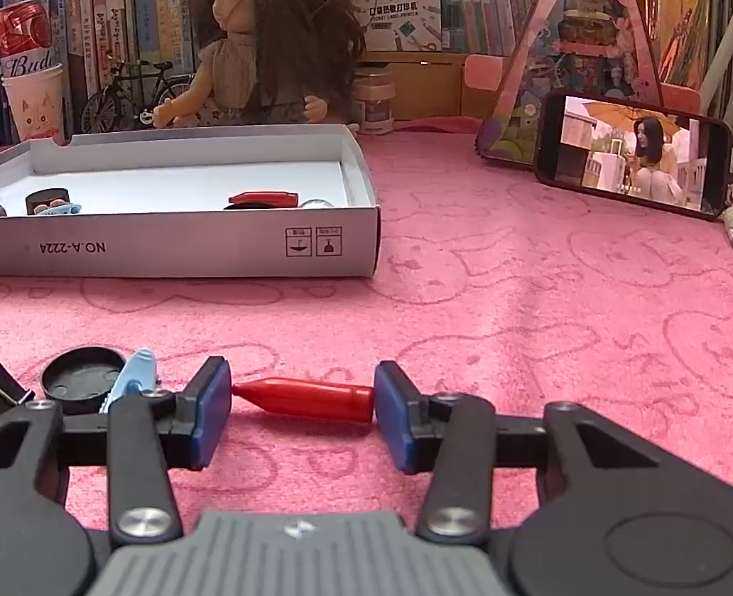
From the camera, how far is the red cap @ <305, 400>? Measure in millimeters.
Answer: The camera is 164 millimeters from the red cap @ <305, 400>.
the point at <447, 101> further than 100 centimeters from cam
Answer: No
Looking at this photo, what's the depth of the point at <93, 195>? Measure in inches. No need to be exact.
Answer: I'd estimate 14 inches.
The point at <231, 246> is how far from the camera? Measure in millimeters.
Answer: The point at <231, 246> sits about 241 millimeters away.
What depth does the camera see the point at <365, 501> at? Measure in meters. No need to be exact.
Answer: Roughly 0.14 meters.
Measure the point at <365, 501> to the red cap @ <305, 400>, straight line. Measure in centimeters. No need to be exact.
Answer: My estimate is 4 centimeters.
